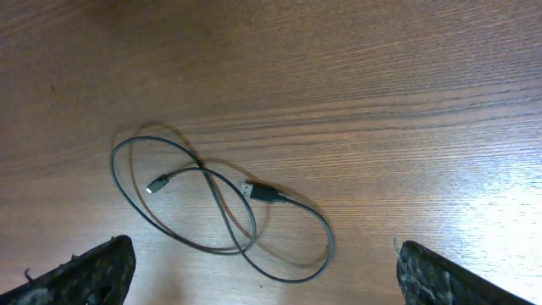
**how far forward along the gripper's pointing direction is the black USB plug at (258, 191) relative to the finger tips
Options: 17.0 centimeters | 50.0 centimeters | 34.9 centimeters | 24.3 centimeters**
17.0 centimeters

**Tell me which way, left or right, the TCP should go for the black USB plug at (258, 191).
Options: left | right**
left

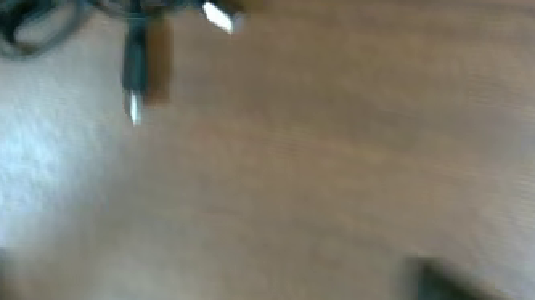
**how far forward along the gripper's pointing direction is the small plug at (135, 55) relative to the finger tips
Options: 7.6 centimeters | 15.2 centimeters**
15.2 centimeters

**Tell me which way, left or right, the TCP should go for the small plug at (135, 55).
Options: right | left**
left

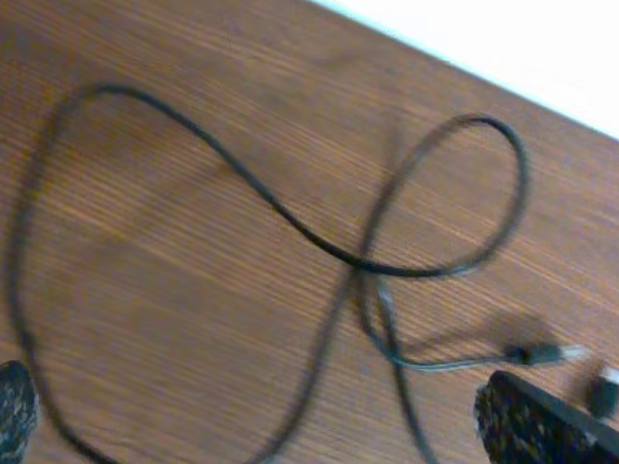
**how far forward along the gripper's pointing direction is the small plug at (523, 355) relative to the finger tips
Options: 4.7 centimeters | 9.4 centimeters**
9.4 centimeters

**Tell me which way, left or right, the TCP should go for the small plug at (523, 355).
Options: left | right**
right

